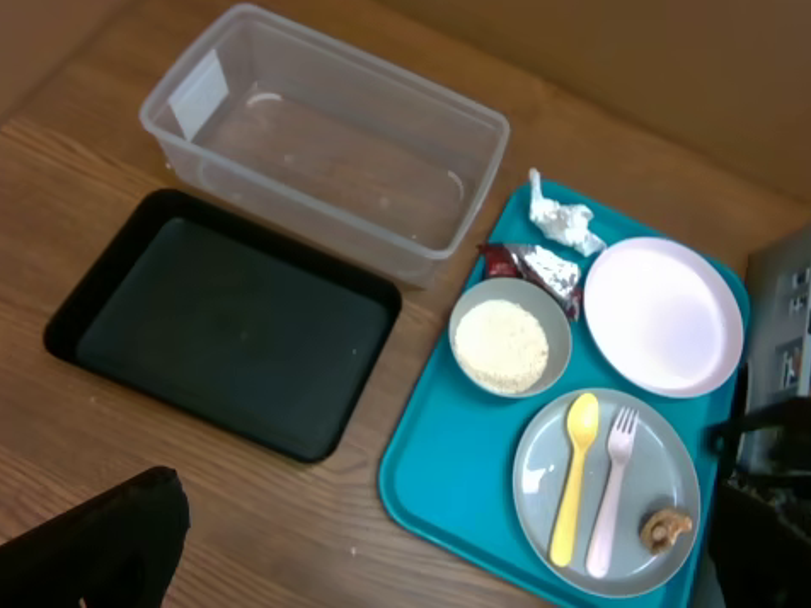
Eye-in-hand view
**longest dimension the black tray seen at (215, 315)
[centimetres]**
around 27.5 cm

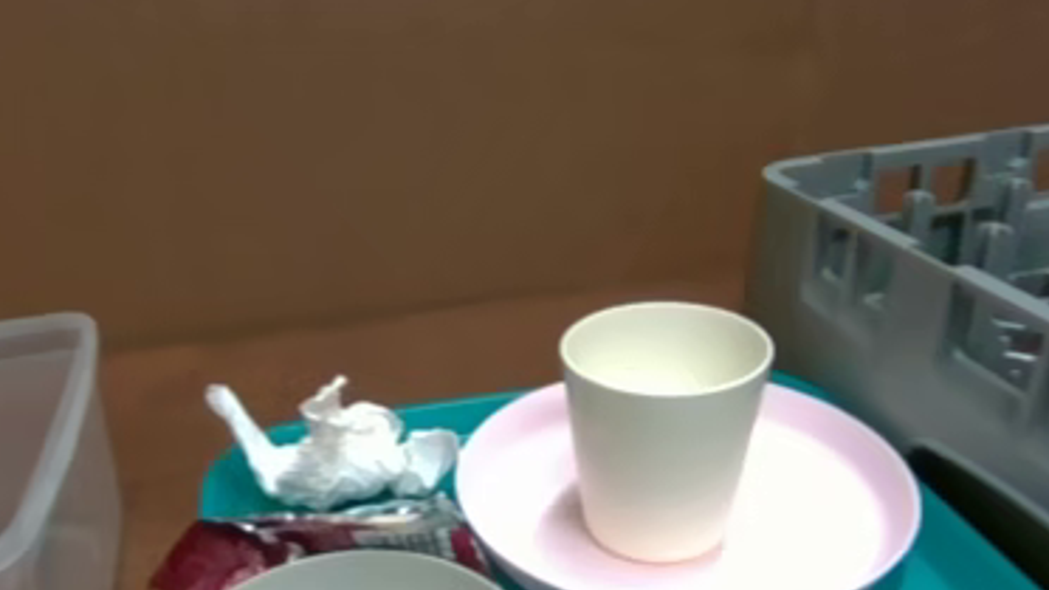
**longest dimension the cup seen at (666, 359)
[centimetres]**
around 10.1 cm

